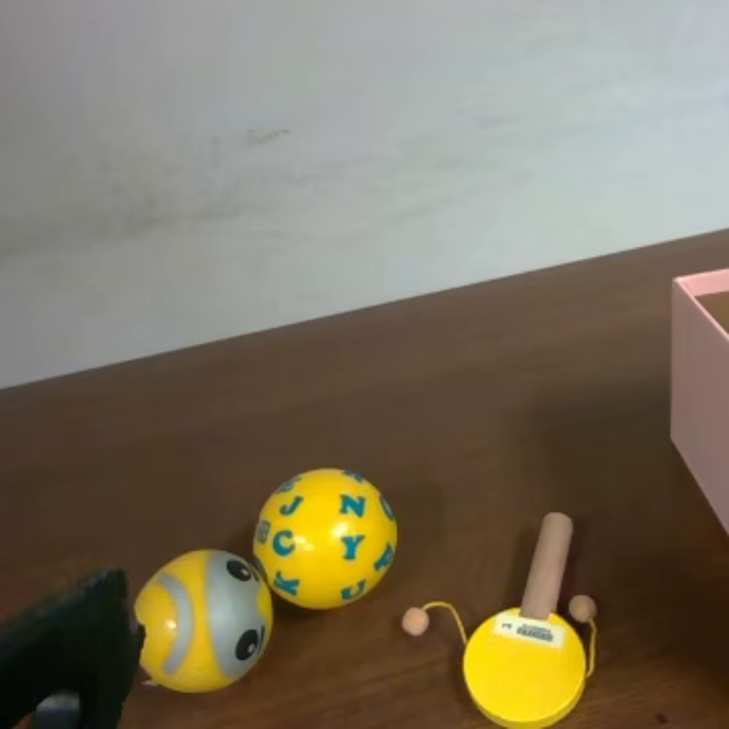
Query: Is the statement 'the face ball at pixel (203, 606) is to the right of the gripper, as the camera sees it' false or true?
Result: false
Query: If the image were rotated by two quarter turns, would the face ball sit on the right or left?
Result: right
